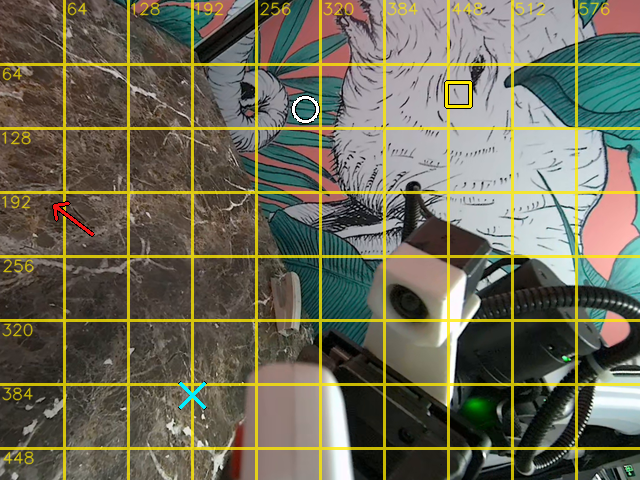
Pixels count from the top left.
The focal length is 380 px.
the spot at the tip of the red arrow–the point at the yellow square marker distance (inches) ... 27.4
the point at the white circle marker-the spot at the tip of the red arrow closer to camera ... spot at the tip of the red arrow
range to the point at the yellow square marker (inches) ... 29.8
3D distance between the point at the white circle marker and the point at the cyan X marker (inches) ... 24.0
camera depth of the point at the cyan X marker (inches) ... 15.6
